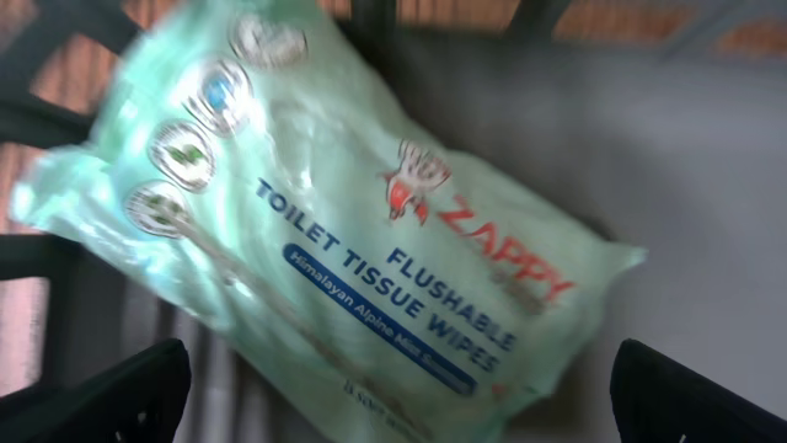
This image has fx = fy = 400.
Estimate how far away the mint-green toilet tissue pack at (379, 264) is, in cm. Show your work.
True size ≈ 12.0 cm
Edges: (115, 75), (553, 389)
Size in the image = √((553 − 115)² + (389 − 75)²) = 539 px
Distance from the camera = focal length × true size / size in the image = 400 × 12.0 / 539 = 8.9 cm
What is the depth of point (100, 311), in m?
0.11
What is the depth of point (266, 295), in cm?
8.7
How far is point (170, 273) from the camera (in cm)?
9.1
